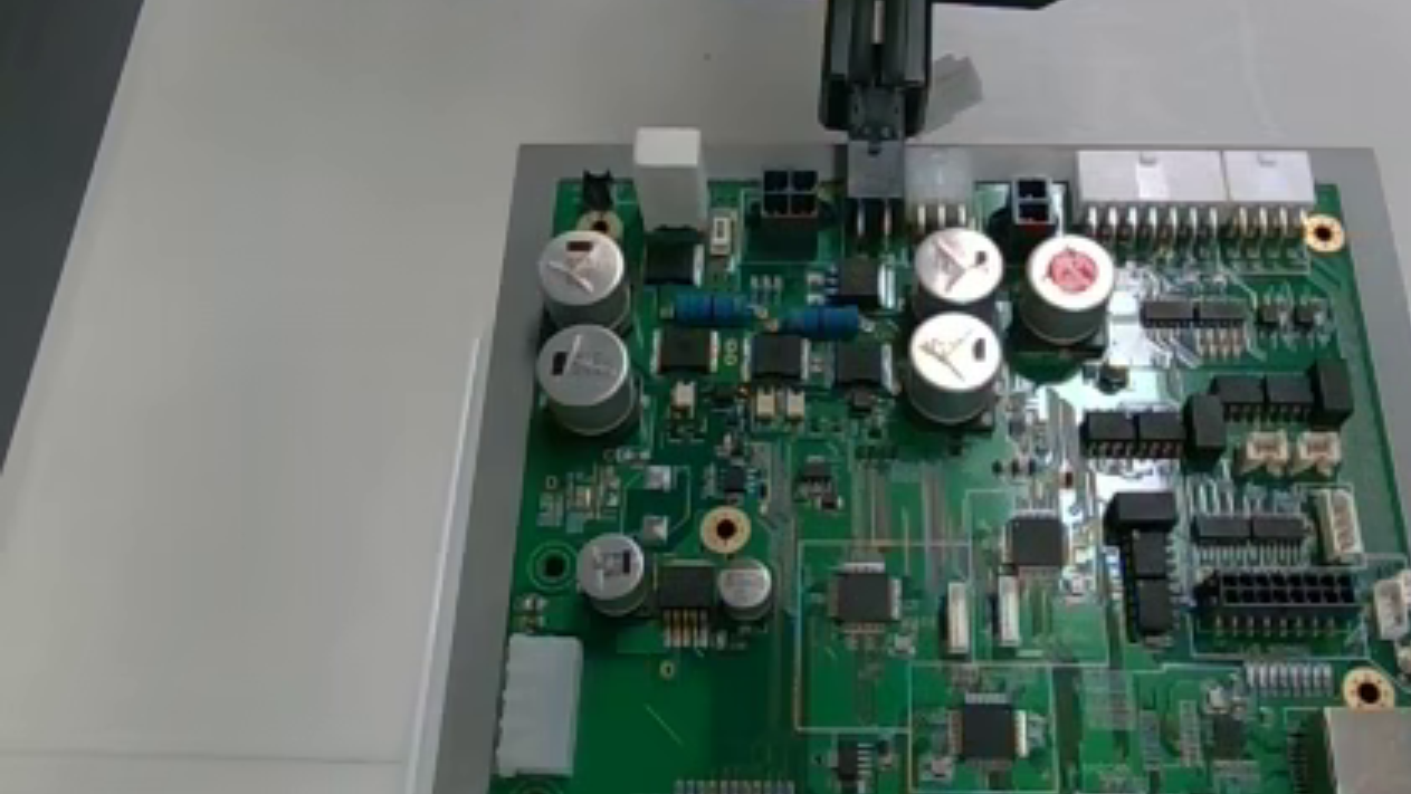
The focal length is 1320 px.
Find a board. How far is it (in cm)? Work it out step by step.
Pixel: (1023, 618)
Edge pixels: (520, 507), (1402, 516)
Apparent span = √((1402 - 520)² + (516 - 507)²) = 882 px
Real span ≈ 17.1 cm
Depth = focal length · real span / apparent span = 1320 · 17.1 / 882 = 25.6 cm
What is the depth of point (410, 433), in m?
0.440
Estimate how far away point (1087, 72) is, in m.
0.504
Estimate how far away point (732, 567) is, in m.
0.242
